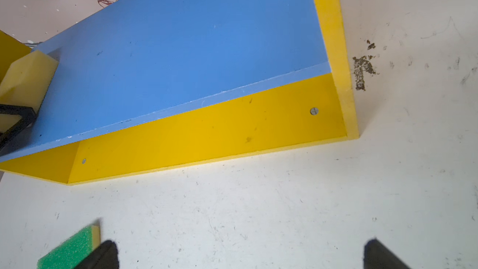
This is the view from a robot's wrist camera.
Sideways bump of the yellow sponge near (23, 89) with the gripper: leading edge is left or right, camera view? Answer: left
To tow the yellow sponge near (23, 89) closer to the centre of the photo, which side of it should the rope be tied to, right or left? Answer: right
